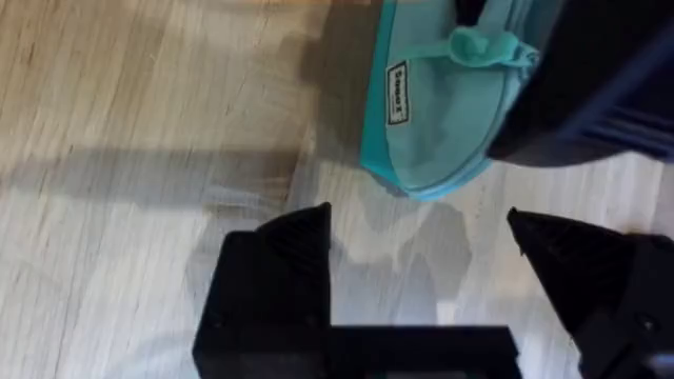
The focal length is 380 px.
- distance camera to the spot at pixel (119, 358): 20.4 centimetres
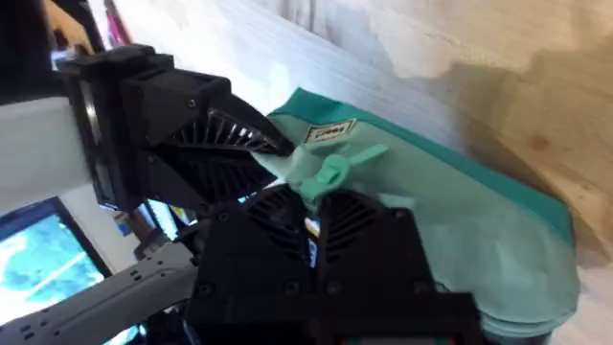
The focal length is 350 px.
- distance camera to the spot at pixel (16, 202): 20.8 centimetres
